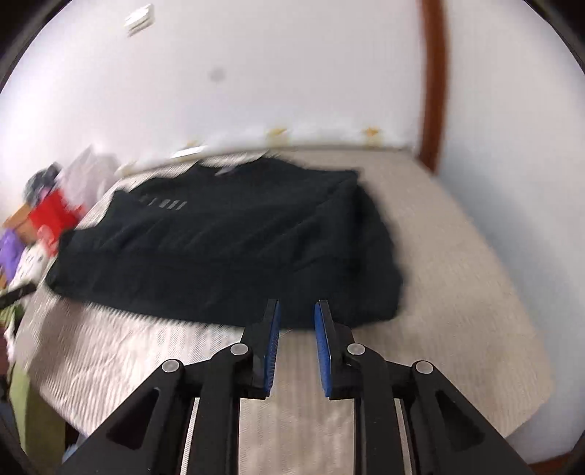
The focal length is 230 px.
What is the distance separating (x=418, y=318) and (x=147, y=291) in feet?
0.999

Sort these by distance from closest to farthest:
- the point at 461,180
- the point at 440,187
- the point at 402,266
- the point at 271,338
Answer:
the point at 271,338 → the point at 402,266 → the point at 440,187 → the point at 461,180

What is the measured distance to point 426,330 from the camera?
185mm

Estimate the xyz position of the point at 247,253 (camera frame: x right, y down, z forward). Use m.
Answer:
(-0.053, 0.004, 0.246)

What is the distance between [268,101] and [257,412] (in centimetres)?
61.0

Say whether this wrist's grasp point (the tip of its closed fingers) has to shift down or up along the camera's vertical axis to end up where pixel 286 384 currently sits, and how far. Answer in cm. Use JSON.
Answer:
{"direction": "down", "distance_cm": 7.4}

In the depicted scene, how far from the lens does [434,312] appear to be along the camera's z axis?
197mm

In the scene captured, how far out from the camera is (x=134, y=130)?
49.9 centimetres

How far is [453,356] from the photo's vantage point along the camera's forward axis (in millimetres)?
160

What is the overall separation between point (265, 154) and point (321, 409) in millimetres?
531

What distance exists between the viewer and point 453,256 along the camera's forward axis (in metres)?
0.248

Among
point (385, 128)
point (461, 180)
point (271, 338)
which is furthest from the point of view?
point (385, 128)

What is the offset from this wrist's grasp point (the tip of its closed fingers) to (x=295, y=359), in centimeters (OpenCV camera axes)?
(-0.1, 5.7, 5.0)

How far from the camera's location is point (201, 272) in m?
0.239

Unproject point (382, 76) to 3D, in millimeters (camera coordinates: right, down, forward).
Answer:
(223, -442, 420)

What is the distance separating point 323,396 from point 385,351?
0.221 ft

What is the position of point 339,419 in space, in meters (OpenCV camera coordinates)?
(0.034, 0.132, 0.138)

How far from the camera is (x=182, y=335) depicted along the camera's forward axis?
0.195m

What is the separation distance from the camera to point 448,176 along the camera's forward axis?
489 mm

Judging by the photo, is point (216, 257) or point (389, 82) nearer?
point (216, 257)

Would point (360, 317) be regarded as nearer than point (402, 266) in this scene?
Yes

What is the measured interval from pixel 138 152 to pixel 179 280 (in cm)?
60.0

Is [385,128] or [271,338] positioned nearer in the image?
[271,338]

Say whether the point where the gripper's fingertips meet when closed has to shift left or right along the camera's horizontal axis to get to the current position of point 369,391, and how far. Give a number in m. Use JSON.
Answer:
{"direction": "right", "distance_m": 0.022}

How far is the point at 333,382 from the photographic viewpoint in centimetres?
6.7

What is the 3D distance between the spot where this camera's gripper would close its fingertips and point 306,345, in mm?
76

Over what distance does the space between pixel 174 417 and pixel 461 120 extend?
0.652m
